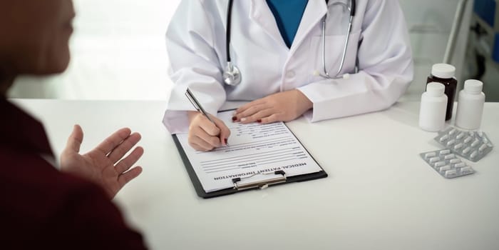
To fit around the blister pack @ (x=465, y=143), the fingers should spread five centimetres.
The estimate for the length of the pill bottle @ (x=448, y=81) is ten centimetres.
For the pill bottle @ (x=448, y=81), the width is six centimetres.
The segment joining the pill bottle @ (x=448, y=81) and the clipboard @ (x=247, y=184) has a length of forty-six centimetres.
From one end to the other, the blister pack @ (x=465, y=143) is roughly ten centimetres.
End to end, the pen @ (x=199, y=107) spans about thirteen centimetres.
